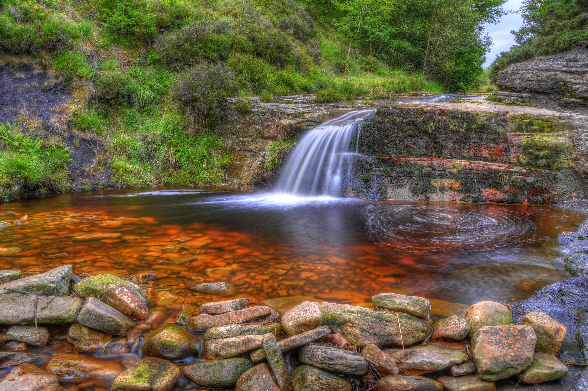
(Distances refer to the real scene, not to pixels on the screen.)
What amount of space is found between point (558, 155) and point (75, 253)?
7940 millimetres

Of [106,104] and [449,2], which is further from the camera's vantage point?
[449,2]

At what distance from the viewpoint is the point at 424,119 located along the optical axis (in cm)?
641

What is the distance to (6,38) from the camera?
7.92m

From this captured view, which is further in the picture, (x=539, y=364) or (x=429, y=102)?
(x=429, y=102)

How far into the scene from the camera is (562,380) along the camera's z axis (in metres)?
1.55

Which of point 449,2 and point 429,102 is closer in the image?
point 429,102

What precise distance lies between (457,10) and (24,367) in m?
21.0

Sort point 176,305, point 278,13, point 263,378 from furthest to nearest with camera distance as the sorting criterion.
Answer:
point 278,13 > point 176,305 > point 263,378

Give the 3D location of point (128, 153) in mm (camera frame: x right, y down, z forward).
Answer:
(-4536, -1138, 8109)

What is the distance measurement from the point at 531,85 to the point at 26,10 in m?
15.2

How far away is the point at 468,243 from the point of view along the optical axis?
3.59 m

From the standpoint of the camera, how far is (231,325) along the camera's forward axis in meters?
1.96

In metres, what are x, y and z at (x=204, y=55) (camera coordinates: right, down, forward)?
(-3.00, -4.69, 9.93)

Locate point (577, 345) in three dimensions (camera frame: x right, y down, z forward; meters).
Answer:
(1.71, 0.90, 1.79)

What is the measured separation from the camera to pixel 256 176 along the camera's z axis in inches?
304

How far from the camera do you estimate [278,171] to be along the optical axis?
7488 millimetres

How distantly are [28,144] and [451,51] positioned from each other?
18765mm

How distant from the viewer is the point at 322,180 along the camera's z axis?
677cm

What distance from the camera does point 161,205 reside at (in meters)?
5.70

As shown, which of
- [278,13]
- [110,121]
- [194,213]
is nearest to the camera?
[194,213]

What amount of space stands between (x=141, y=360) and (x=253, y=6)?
48.9 feet

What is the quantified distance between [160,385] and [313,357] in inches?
32.6
